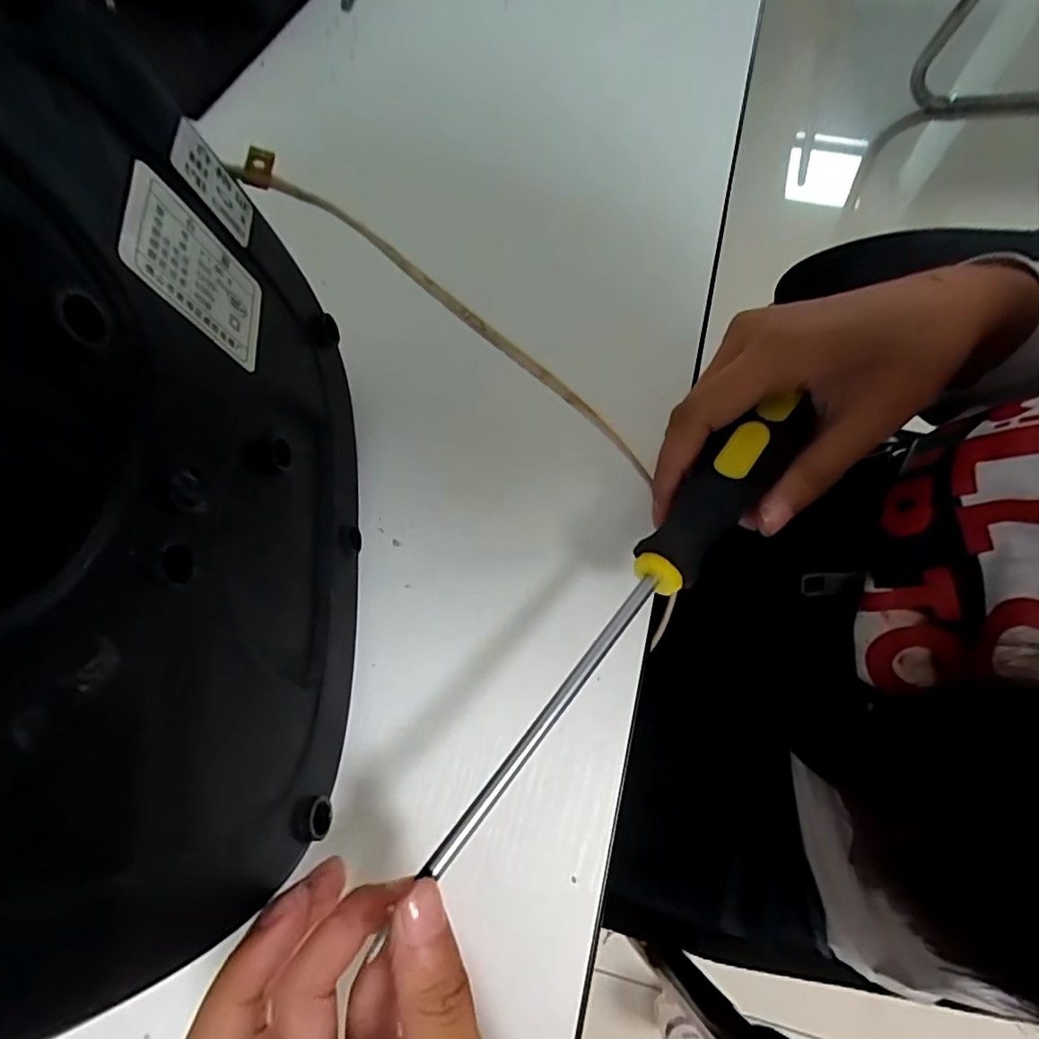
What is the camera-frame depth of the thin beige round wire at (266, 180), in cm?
21.8
